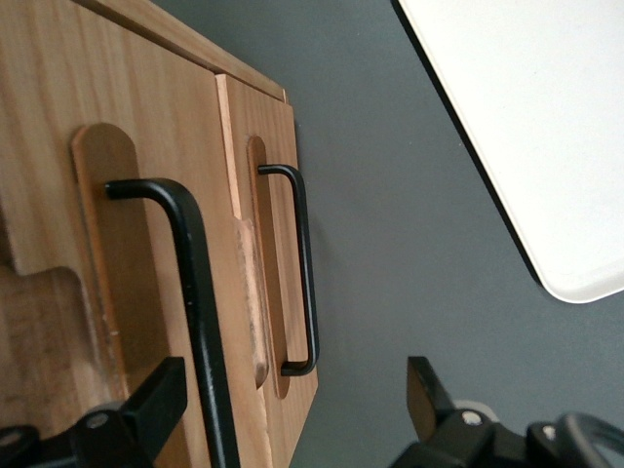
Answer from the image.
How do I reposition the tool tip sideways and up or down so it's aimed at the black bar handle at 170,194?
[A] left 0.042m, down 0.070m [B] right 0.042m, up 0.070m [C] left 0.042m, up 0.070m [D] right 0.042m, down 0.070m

[C]

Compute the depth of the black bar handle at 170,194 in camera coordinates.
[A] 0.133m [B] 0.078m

[A]

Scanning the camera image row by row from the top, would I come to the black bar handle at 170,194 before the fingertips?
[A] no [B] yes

[B]

